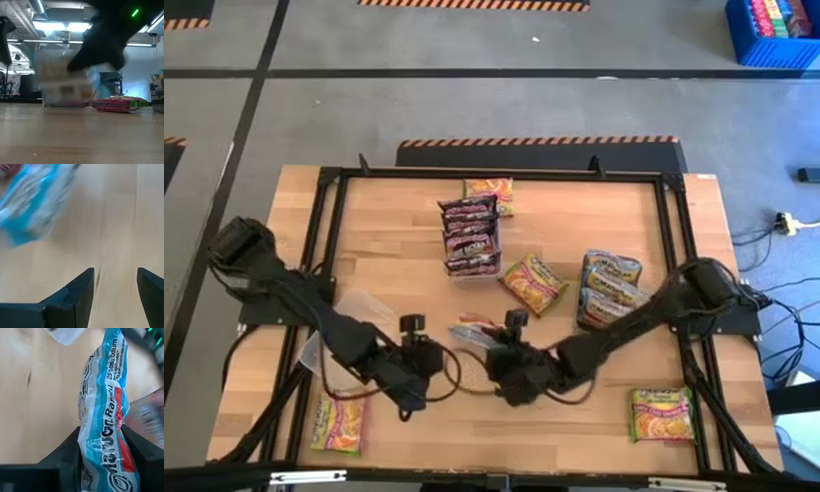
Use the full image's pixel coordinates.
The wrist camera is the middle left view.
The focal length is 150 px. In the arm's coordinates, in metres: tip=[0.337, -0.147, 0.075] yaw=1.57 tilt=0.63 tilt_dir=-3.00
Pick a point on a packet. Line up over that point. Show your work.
Packet: pixel (32, 196)
Where the gripper would land: (116, 279)
Gap right in the image ≈ -0.072 m
Gap up in the image ≈ 0.068 m
Image right, in the arm's axes = (cos(yaw), sin(yaw)) = (cos(1.57), sin(1.57)) = (0.001, 1.000)
Image up, in the arm's axes = (-sin(yaw), cos(yaw)) = (-1.000, 0.001)
Move = gap right × image right + gap up × image up = -0.072 × (0.001, 1.000) + 0.068 × (-1.000, 0.001) = (-0.068, -0.072) m
Goal = tip + move = (0.337, -0.147) + (-0.068, -0.072) = (0.269, -0.219) m
Length of the move = √((-0.068)² + (-0.072)²) = 0.099 m
Lined up before moving (within 0.02 m)? 0.099 ≥ 0.02, so no
